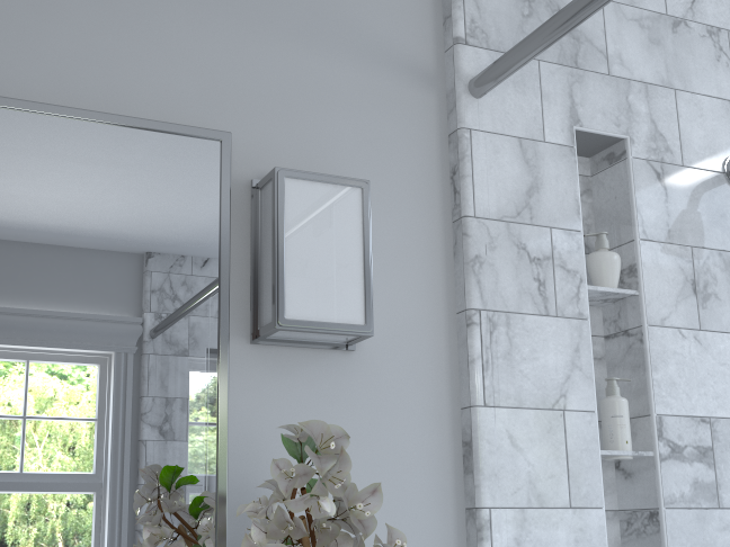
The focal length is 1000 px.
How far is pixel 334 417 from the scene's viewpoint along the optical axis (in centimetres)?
155

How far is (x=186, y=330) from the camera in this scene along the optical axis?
4.77 feet

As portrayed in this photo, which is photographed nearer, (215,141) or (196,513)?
(196,513)

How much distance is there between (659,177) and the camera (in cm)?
524

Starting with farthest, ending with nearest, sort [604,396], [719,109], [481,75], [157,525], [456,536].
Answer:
1. [719,109]
2. [604,396]
3. [481,75]
4. [456,536]
5. [157,525]

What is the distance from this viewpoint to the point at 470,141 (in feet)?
5.75

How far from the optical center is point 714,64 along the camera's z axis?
539 cm

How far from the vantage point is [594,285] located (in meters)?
5.14

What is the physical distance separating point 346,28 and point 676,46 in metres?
4.20

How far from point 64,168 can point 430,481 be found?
0.75m

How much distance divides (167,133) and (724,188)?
13.6 ft

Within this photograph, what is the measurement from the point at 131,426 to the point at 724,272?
4.06 m

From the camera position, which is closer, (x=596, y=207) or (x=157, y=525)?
(x=157, y=525)

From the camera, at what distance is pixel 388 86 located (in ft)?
5.76

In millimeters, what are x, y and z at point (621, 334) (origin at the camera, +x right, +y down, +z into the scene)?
(1259, 303, 4971)

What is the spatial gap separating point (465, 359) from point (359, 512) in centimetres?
55

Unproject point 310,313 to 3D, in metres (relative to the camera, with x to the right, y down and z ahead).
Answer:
(-0.08, 0.06, 1.48)

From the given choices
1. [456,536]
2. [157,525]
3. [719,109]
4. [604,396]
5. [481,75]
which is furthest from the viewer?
[719,109]

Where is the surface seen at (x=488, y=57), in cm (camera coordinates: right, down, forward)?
(22, -39, 182)

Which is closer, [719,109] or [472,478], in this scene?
[472,478]

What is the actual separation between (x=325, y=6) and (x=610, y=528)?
133 inches

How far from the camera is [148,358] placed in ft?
4.66

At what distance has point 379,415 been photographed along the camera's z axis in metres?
1.59
